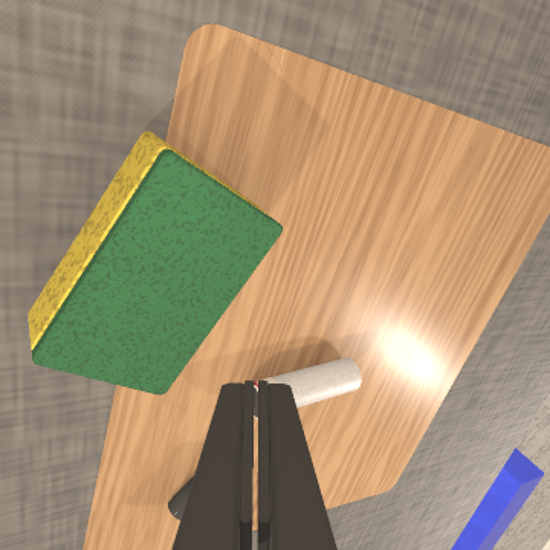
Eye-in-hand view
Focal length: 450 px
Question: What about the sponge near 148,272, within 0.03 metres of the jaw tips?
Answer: No

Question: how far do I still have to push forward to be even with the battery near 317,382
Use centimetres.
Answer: Approx. 11 centimetres

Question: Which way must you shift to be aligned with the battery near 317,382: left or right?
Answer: Right

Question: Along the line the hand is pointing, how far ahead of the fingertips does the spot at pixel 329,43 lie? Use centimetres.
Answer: Approx. 14 centimetres

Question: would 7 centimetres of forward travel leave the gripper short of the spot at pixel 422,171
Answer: Yes

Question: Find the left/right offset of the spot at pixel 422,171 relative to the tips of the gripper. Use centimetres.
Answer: Right by 9 centimetres

